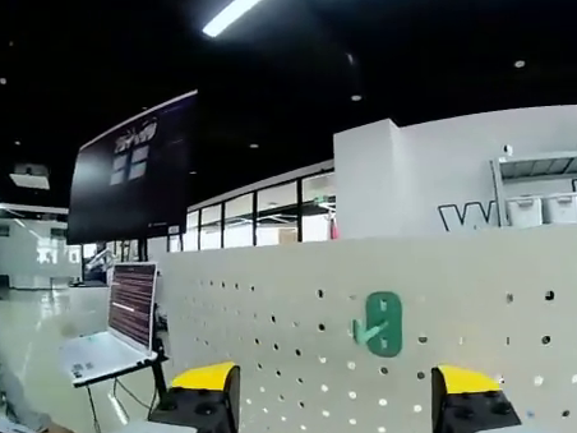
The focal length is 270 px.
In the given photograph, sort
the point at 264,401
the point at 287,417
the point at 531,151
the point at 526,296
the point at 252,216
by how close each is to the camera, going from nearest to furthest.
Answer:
the point at 526,296 < the point at 287,417 < the point at 264,401 < the point at 531,151 < the point at 252,216

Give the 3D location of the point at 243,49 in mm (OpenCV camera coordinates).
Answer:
(-454, -1481, 2047)

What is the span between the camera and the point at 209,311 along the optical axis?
0.296 metres

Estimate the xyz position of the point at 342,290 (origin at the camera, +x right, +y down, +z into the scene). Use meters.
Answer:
(0.037, 0.051, 0.178)

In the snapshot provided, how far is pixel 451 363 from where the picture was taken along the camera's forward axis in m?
0.120

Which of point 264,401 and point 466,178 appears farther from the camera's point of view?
point 466,178

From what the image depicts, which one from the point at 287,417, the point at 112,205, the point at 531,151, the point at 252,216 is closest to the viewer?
the point at 287,417

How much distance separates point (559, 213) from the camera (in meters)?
1.158

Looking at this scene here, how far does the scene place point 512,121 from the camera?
5.965ft

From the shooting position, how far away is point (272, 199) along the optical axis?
4.617m

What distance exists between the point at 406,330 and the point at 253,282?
14.5cm

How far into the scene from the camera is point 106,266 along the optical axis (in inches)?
144.58

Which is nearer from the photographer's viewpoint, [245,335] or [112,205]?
[245,335]

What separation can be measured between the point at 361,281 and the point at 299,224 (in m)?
4.001

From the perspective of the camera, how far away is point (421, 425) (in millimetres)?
122

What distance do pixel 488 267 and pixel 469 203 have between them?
8.265 ft

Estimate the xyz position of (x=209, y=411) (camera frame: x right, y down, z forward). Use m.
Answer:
(-0.027, 0.057, 0.064)

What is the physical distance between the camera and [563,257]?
0.278 ft

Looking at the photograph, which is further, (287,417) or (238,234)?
(238,234)

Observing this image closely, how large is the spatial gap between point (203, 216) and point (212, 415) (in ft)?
20.189

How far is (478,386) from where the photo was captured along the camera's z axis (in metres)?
0.064

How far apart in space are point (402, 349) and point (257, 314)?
137 millimetres

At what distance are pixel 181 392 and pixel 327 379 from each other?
0.142m
